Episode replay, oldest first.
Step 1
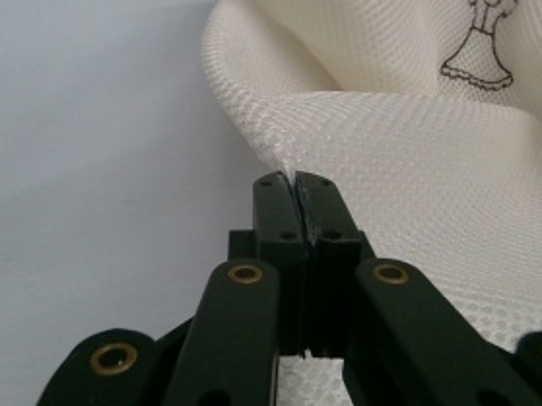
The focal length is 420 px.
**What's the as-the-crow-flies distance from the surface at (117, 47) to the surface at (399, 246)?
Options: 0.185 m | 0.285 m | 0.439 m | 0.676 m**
0.185 m

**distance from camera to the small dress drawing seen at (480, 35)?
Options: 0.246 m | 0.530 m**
0.246 m

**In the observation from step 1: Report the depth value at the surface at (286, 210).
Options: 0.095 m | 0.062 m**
0.095 m

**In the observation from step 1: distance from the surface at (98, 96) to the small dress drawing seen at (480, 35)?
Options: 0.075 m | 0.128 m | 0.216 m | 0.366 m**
0.216 m

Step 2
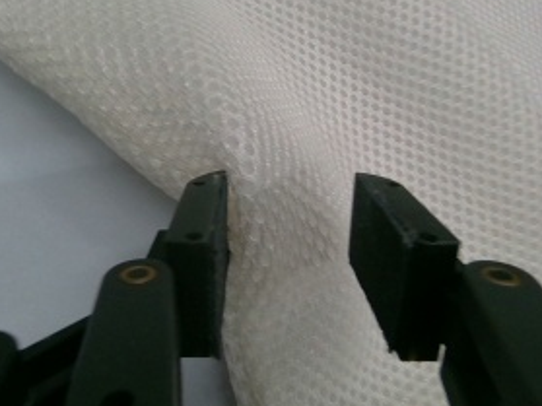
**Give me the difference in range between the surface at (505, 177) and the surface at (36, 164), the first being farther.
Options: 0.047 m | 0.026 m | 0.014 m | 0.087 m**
0.047 m

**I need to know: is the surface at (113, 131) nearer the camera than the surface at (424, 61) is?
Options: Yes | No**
Yes

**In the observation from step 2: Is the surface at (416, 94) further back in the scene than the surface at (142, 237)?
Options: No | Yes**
Yes

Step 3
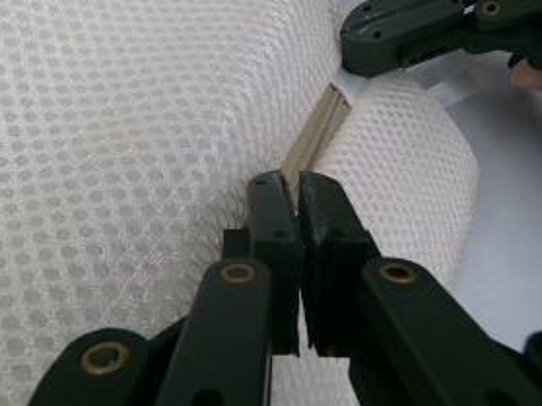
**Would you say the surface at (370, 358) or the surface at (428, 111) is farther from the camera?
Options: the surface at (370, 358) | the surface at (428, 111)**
the surface at (428, 111)

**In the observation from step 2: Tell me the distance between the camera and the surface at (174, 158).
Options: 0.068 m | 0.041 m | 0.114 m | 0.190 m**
0.114 m

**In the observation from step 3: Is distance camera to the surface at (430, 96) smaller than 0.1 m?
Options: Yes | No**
No

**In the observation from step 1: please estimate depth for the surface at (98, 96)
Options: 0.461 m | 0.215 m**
0.215 m

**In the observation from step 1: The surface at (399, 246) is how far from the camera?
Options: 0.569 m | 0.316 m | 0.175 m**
0.175 m

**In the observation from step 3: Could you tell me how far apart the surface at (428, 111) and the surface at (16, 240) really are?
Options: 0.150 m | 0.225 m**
0.150 m

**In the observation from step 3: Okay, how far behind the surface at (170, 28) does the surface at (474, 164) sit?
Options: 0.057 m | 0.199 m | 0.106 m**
0.057 m

